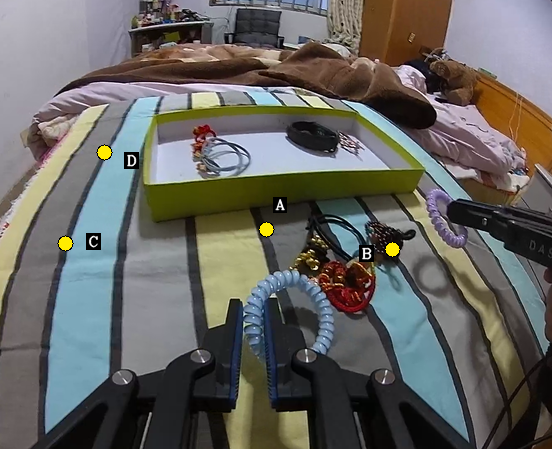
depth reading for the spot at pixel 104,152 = 24 cm.
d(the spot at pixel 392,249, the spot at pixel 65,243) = 25 cm.
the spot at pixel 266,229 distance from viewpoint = 19 cm.
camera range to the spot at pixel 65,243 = 15 cm.
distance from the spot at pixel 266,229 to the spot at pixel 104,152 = 22 cm.
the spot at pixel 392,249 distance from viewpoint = 18 cm.
